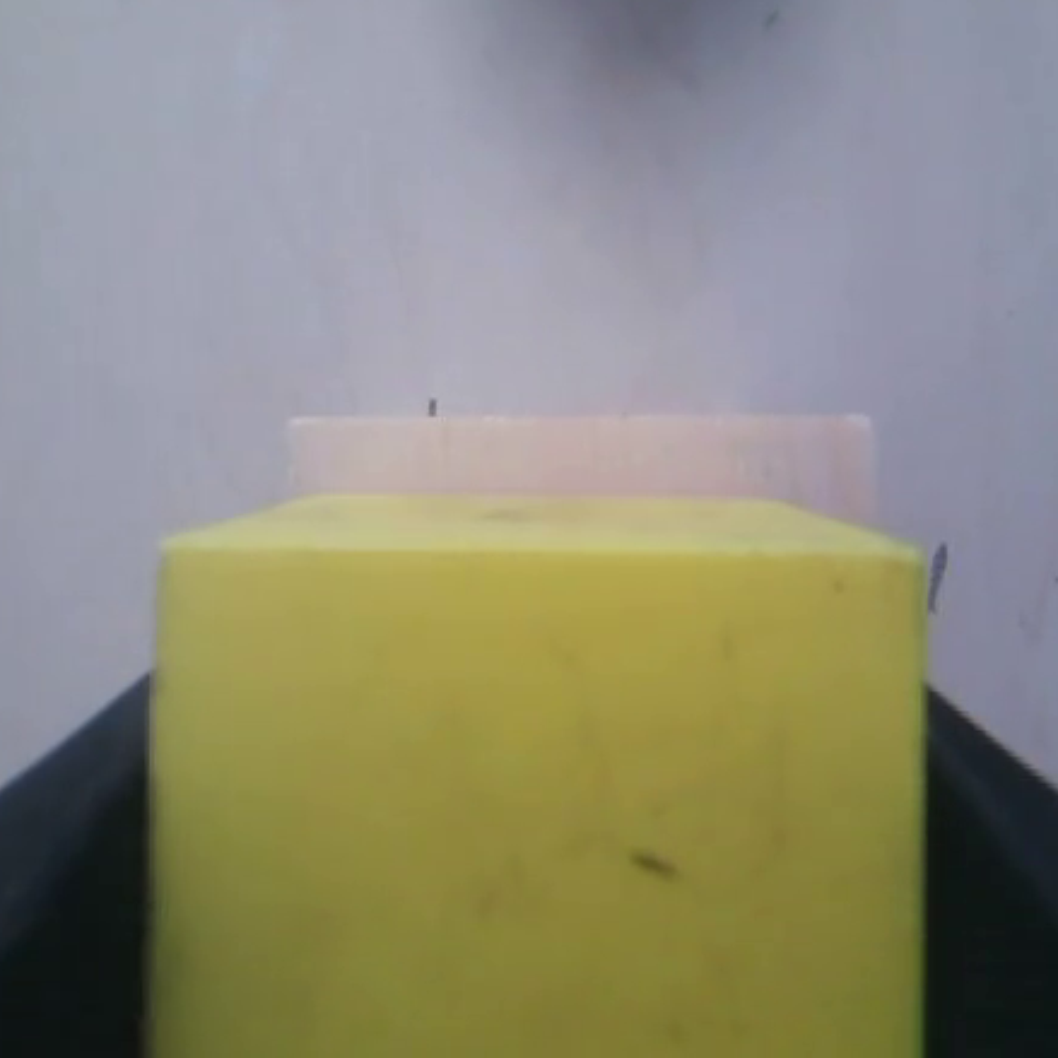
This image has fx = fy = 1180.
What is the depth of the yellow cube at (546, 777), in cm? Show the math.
True span ≈ 5.3 cm
Edges: (153, 777), (921, 777)
Apparent span = 921 - 153 = 768 px
Depth = focal length × true span / apparent span = 1180 × 5.3 / 768 = 8.1 cm
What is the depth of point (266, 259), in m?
0.233
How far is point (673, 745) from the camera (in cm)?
8.0
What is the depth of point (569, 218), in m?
0.236
